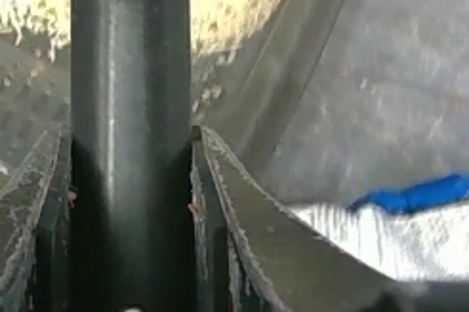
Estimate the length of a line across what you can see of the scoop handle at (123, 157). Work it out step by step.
Real size ≈ 2.1 cm
Endpoints: (73, 157), (191, 157)
Apparent size = 191 − 73 = 118 px
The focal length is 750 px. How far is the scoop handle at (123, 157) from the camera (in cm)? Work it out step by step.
Depth = focal length × real size ÷ apparent size = 750 × 2.1 ÷ 118 = 13.3 cm
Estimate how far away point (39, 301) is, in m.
0.086
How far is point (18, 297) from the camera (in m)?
0.075
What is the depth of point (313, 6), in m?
0.377
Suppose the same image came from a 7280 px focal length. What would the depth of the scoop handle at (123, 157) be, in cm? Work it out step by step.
Depth = focal length × real size ÷ apparent size = 7280 × 2.1 ÷ 118 = 129.6 cm
